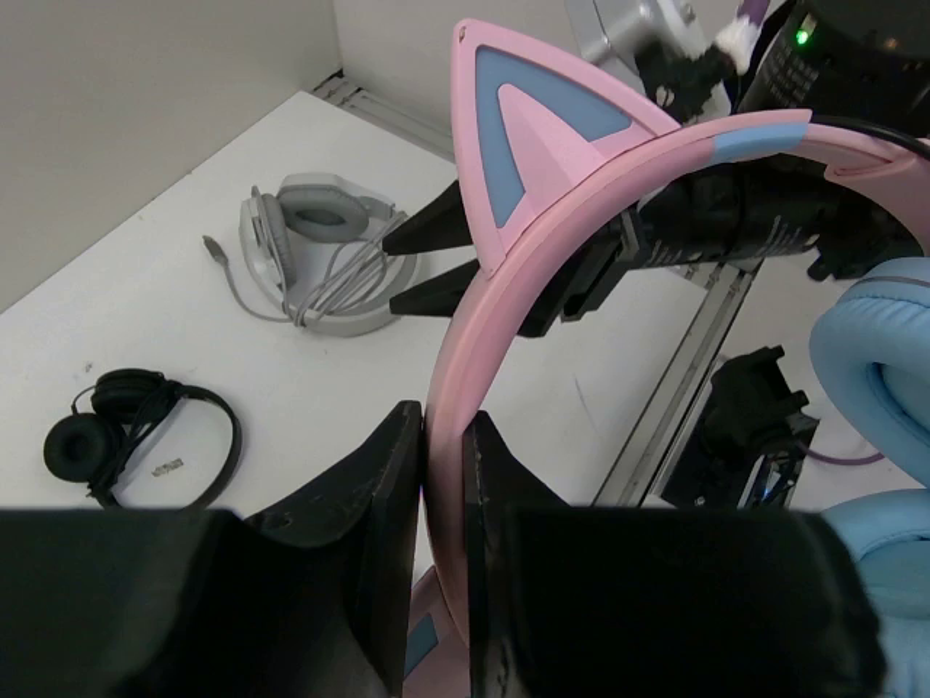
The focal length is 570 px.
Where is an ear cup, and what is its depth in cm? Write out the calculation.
Position in the image: (82, 442)
Opposite edges: (52, 472), (105, 420)
Span in the image = sqrt((105 - 52)**2 + (472 - 420)**2) = 74 px
Physical span ~ 6.8 cm
Depth = focal length * physical span / span in the image = 570 * 6.8 / 74 = 52.4 cm
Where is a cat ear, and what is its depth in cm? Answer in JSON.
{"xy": [541, 117], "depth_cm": 11.8}
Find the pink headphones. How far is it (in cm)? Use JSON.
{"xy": [560, 146], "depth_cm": 11.7}
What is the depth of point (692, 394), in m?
0.66
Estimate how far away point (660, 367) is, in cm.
67.8
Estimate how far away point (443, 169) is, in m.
0.83
